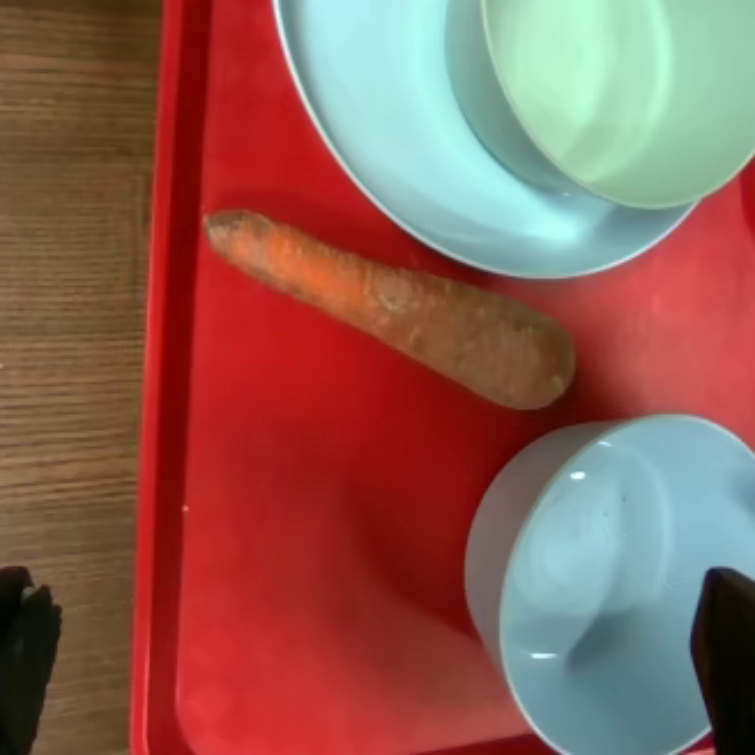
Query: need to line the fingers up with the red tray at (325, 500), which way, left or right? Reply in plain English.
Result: Relative to my fingers, the red tray is on my left.
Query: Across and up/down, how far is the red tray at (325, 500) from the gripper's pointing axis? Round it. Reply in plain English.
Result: To center the red tray at (325, 500) on the tool axis, the gripper moves 2 cm left and 9 cm down.
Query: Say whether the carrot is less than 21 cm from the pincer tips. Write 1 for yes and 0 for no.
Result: 1
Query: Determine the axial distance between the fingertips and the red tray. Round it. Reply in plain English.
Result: Only counting the approach direction, the red tray is forward of the fingertip plane by 13 cm.
